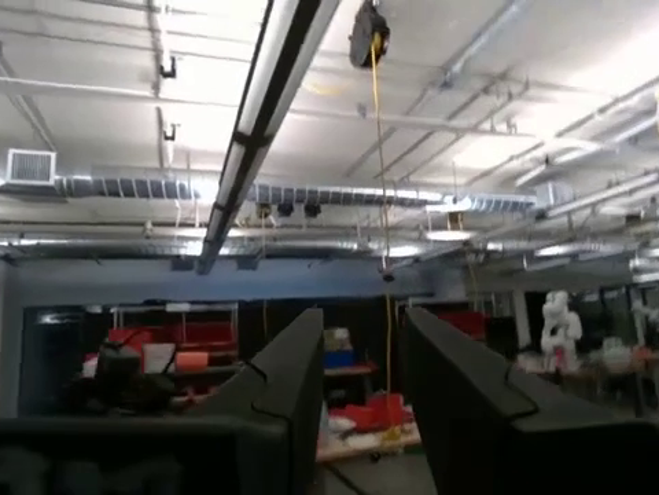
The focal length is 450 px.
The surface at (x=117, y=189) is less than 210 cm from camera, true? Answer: No.
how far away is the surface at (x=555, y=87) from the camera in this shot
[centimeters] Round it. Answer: Approx. 337 cm.
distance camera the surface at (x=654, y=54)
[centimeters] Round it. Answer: Approx. 307 cm.
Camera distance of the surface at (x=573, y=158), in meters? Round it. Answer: Approx. 4.40 m.
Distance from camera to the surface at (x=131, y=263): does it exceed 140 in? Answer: Yes.
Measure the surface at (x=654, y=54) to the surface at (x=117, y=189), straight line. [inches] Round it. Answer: Approx. 163 in.
